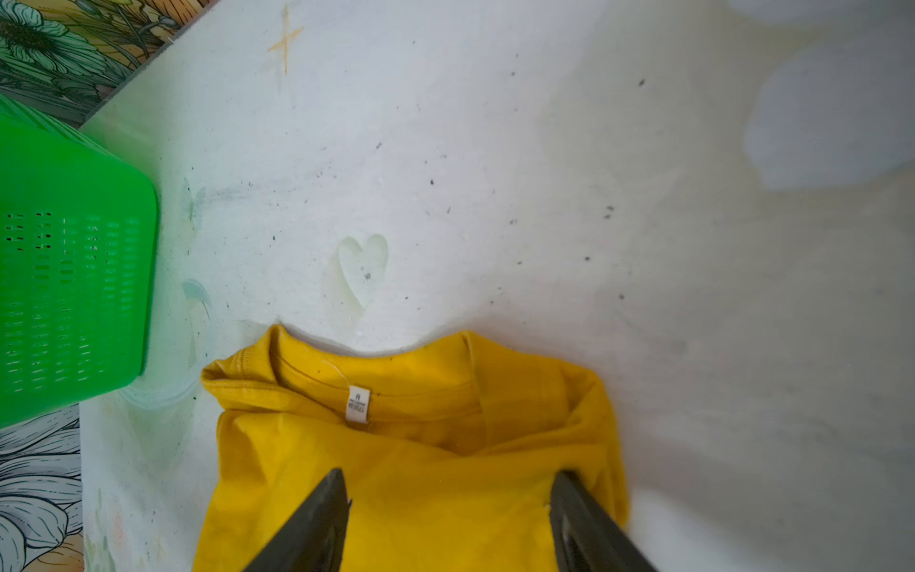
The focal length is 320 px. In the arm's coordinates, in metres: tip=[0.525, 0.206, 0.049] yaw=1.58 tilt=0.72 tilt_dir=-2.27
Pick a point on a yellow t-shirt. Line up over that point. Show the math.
Yellow t-shirt: at (484, 418)
Spot straight below the gripper: (486, 446)
Error right in the image ≈ 0.001 m
Error up in the image ≈ 0.011 m
Image right, in the arm's axes = (cos(yaw), sin(yaw)) = (cos(1.58), sin(1.58)) = (-0.009, 1.000)
Image up, in the arm's axes = (-sin(yaw), cos(yaw)) = (-1.000, -0.009)
Move = error right * image right + error up * image up = 0.001 * (-0.009, 1.000) + 0.011 * (-1.000, -0.009) = (-0.011, 0.001) m
Goal = tip + move = (0.525, 0.206) + (-0.011, 0.001) = (0.514, 0.207) m
Length of the move = sqrt((-0.011)^2 + 0.001^2) = 0.011 m
Lined up before moving (within 0.02 m)? 0.011 < 0.02, so yes
